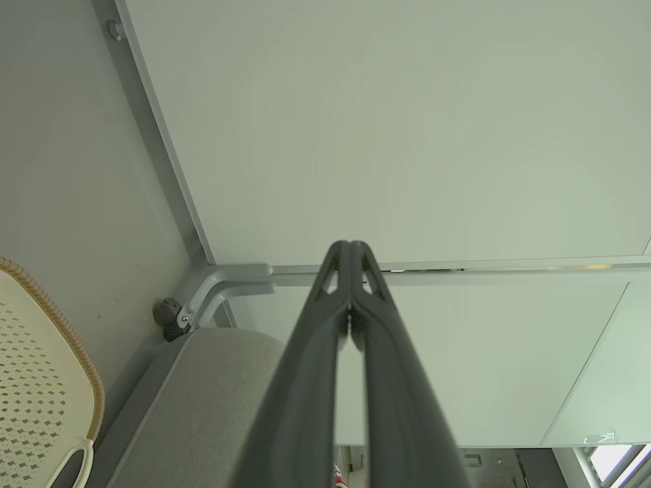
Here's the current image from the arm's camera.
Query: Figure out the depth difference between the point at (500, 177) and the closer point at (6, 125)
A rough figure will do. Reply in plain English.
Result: The point at (500, 177) is 24 cm farther back.
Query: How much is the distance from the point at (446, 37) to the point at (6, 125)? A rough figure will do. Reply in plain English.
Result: approx 72 cm
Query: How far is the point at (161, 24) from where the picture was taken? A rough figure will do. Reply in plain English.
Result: 61 cm or so.
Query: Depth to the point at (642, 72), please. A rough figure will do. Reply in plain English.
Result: Around 56 cm.
